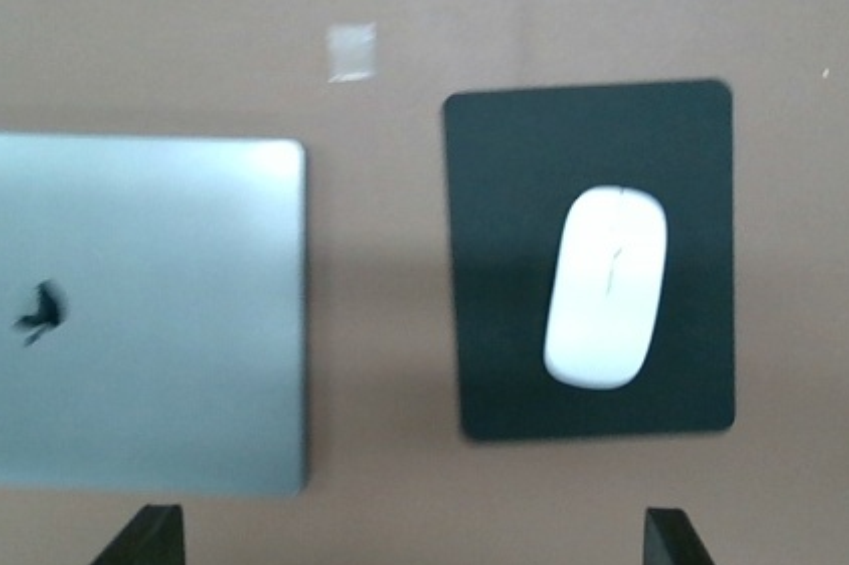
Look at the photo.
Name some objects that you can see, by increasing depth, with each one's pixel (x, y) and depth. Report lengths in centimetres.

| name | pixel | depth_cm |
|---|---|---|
| clear tape piece | [351, 47] | 43.8 |
| black mouse pad | [518, 161] | 44.4 |
| white computer mouse | [604, 302] | 45.2 |

